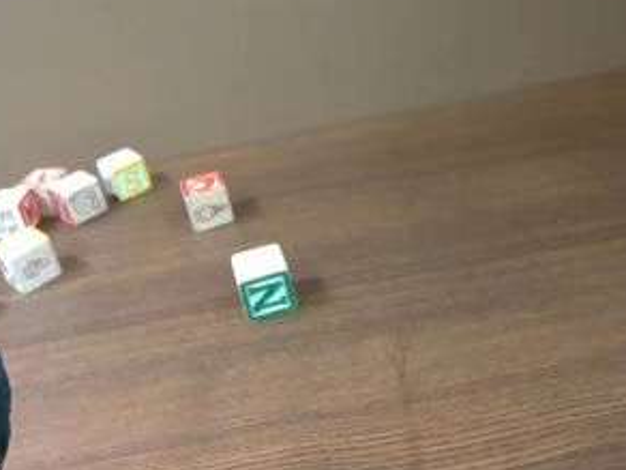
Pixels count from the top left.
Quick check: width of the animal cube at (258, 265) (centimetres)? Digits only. 3.1
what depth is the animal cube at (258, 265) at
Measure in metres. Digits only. 0.407
